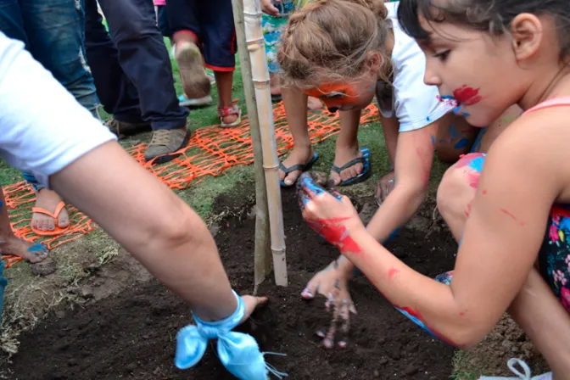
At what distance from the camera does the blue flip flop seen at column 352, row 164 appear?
7.1 feet
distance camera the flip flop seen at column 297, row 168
7.2 feet
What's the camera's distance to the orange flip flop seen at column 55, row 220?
6.8 feet
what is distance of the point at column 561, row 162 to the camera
4.1 feet
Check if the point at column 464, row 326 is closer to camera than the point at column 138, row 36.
yes
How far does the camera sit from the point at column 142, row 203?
4.0 feet
